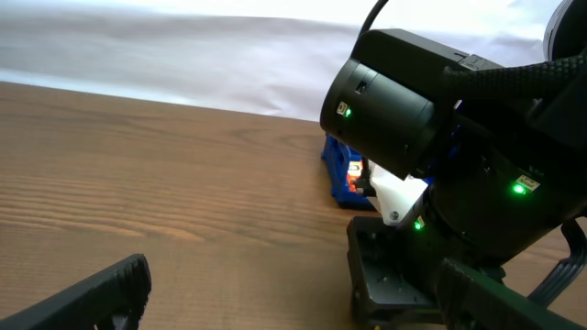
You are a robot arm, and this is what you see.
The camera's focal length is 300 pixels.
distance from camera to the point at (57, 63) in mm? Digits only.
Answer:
542
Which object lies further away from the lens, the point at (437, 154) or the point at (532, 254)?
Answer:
point at (532, 254)
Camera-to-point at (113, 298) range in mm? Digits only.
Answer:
82
